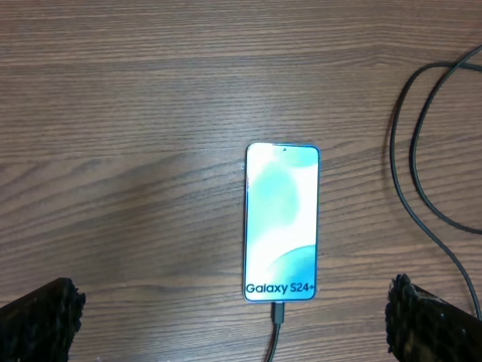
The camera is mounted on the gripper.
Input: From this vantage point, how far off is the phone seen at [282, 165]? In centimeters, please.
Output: approx. 32.8 cm
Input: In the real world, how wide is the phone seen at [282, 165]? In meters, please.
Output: approx. 0.074 m
